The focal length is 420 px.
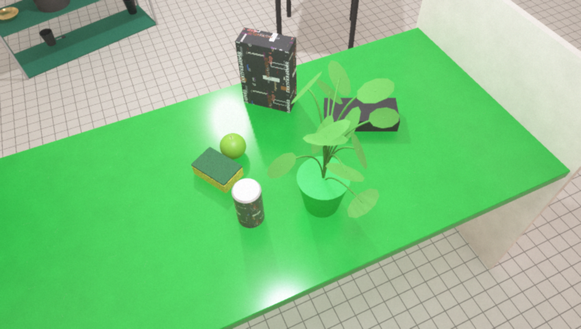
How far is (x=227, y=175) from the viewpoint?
1064 mm

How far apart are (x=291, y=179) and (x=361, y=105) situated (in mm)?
303

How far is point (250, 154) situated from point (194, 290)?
392 millimetres

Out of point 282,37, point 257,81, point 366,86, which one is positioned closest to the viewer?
point 366,86

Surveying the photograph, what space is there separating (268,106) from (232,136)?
0.193 meters

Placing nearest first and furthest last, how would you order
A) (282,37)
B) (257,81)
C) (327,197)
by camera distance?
(327,197)
(282,37)
(257,81)

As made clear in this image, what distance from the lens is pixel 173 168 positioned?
1.128 metres

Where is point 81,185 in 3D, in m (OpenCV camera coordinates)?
(-0.545, 0.054, 1.102)

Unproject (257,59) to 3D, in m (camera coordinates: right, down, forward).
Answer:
(-0.088, -0.279, 1.121)

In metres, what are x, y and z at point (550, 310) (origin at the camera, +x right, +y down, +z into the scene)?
(0.916, 0.513, 1.492)

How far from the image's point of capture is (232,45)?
2419mm

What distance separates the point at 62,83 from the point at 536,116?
7.233 ft

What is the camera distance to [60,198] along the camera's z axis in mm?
1079

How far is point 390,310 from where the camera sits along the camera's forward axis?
1.501 metres

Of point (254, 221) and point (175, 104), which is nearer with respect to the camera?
point (254, 221)

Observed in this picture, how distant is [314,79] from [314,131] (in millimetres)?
414

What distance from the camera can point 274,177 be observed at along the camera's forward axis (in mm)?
824

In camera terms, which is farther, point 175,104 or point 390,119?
point 175,104

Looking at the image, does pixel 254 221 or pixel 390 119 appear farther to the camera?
pixel 254 221

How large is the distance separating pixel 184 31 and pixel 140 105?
0.630 meters

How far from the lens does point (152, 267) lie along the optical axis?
961mm

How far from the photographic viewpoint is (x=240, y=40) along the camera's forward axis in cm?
109.7

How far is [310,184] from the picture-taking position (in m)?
0.957
